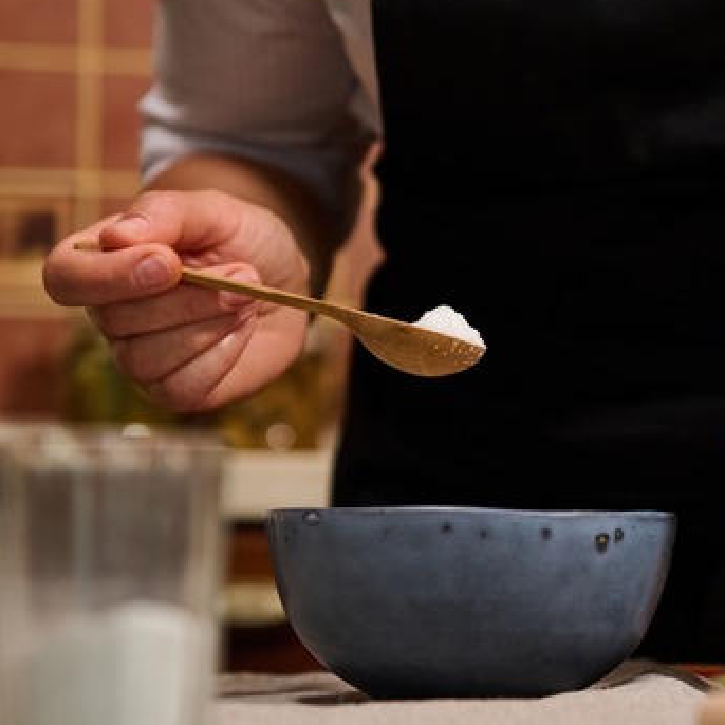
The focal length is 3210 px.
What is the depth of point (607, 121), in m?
1.358
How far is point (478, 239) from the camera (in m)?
1.414
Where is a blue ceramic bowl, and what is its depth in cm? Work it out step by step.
Position in the image: (468, 597)
Edge pixels: (277, 588), (658, 597)
Apparent size = √((658 − 277)² + (597 − 588)²) = 381 px
Physical size ≈ 12.3 cm
Depth = focal length × physical size ÷ apparent size = 3210 × 12.3 ÷ 381 = 103.6 cm
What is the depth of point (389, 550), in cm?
103.0
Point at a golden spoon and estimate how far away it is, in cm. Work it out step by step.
Position in the image: (364, 324)
Edge pixels: (77, 244), (474, 362)
Apparent size = √((474 − 77)² + (362 − 244)²) = 414 px
Physical size ≈ 15.5 cm
Depth = focal length × physical size ÷ apparent size = 3210 × 15.5 ÷ 414 = 120.2 cm
